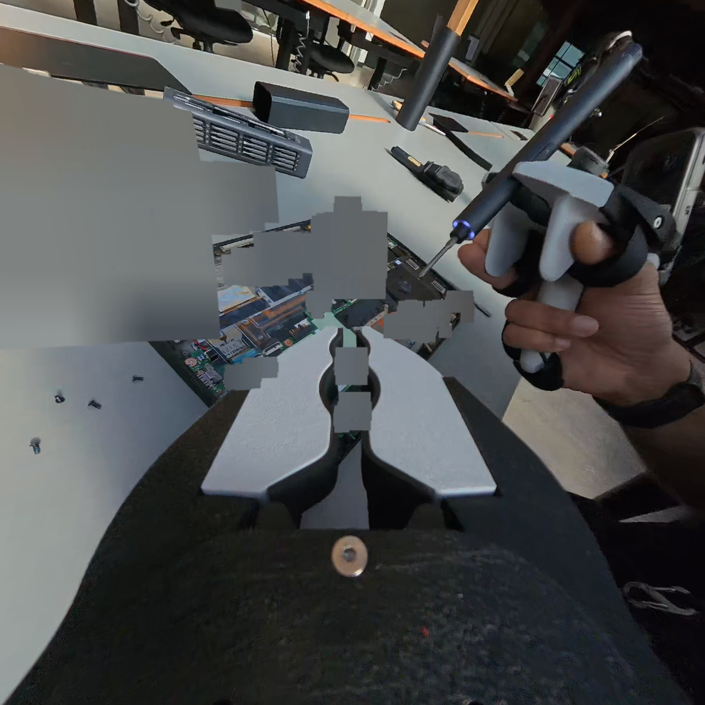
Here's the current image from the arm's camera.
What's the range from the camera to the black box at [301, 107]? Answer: Close to 48.1 centimetres.
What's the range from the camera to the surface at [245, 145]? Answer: Close to 37.0 centimetres.
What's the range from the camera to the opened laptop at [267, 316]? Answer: Close to 24.9 centimetres.
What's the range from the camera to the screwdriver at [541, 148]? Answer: Close to 17.5 centimetres.
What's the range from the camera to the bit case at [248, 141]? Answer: Close to 36.7 centimetres.
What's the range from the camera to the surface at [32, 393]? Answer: Close to 16.5 centimetres.
